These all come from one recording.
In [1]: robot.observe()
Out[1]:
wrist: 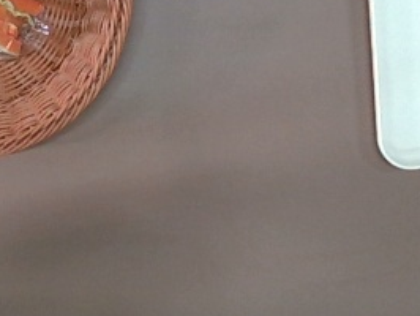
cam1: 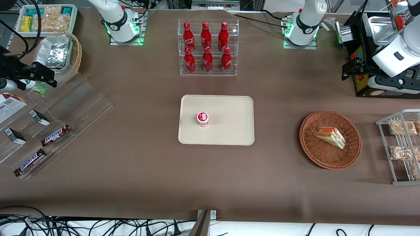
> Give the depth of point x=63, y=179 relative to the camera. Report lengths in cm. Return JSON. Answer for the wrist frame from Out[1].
{"answer_cm": 58.5}
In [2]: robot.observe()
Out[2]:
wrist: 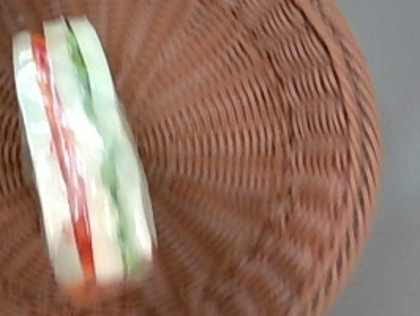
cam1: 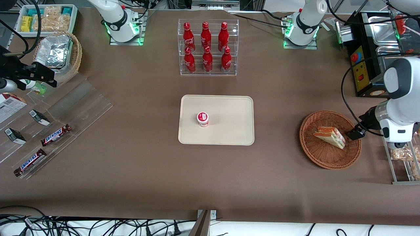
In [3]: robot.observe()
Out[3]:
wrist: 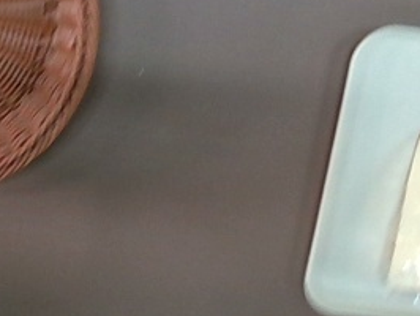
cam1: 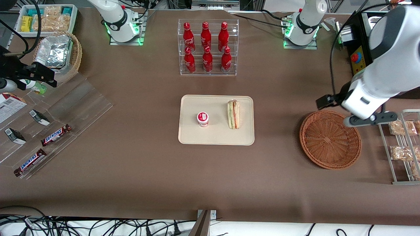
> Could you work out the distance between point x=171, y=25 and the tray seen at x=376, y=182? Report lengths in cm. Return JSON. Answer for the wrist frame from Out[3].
{"answer_cm": 23.1}
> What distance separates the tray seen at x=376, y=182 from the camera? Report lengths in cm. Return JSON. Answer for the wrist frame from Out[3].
{"answer_cm": 58.1}
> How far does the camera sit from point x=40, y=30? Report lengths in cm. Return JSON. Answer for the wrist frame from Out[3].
{"answer_cm": 49.4}
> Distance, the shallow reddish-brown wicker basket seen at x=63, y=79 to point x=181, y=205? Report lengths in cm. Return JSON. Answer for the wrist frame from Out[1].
{"answer_cm": 17.2}
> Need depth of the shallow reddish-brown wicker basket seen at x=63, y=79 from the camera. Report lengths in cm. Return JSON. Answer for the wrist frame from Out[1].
{"answer_cm": 53.6}
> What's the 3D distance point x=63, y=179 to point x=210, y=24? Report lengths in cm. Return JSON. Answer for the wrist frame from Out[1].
{"answer_cm": 20.3}
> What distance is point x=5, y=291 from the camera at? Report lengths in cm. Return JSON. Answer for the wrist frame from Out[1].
{"answer_cm": 61.0}
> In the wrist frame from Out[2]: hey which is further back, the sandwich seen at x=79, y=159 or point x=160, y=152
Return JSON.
{"answer": "point x=160, y=152"}
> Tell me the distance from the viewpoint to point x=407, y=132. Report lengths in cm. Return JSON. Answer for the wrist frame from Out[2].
{"answer_cm": 40.6}
